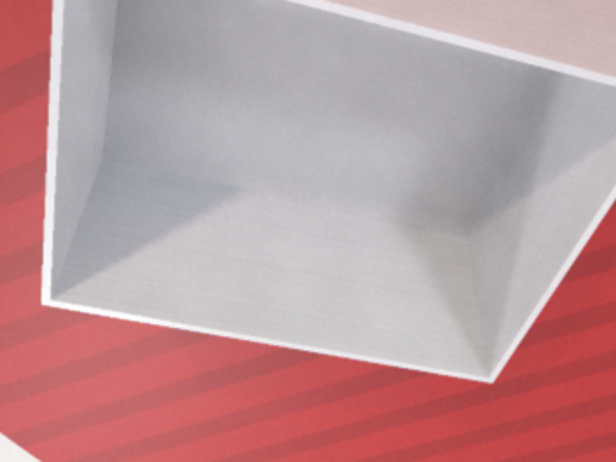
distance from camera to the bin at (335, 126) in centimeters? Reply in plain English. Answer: Roughly 26.6 cm.
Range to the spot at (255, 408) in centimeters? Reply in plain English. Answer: Looks like 38.4 cm.
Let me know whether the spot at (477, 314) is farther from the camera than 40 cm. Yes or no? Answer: No
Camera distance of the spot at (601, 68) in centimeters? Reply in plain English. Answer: I'd estimate 17.6 cm.
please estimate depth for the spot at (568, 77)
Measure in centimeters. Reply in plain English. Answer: 23.7 cm or so.
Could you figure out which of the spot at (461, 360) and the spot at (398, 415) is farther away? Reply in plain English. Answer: The spot at (398, 415) sits farther back.
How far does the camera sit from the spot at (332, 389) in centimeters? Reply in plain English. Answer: It's about 37.2 cm away.
